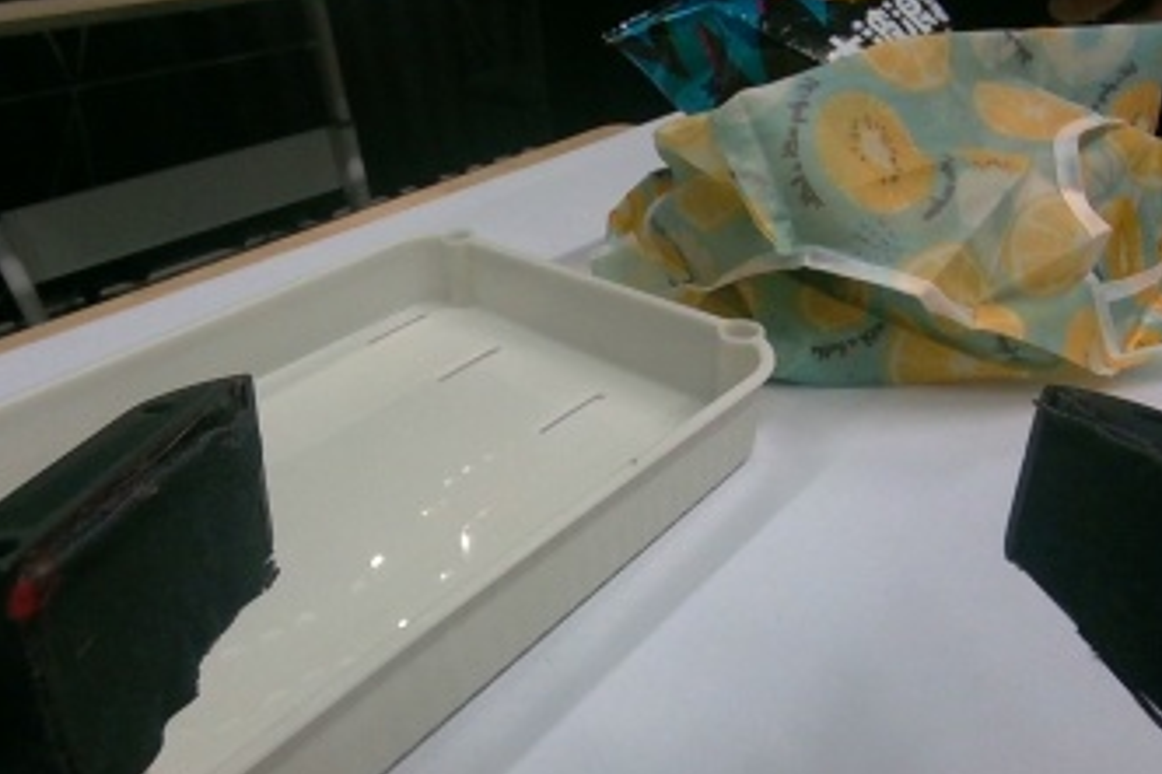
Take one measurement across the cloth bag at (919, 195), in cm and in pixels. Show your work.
Actual size ~ 12.8 cm
Edge pixels: (913, 41), (927, 384)
Apparent size = sqrt((927 - 913)**2 + (384 - 41)**2) = 343 px
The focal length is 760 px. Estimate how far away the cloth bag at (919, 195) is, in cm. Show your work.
Distance = focal length * actual size / apparent size = 760 * 12.8 / 343 = 28.4 cm
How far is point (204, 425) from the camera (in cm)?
7.9
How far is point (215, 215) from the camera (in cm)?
169.6
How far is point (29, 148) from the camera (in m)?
1.554
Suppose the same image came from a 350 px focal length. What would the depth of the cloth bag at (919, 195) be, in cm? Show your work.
Distance = focal length * actual size / apparent size = 350 * 12.8 / 343 = 13.1 cm
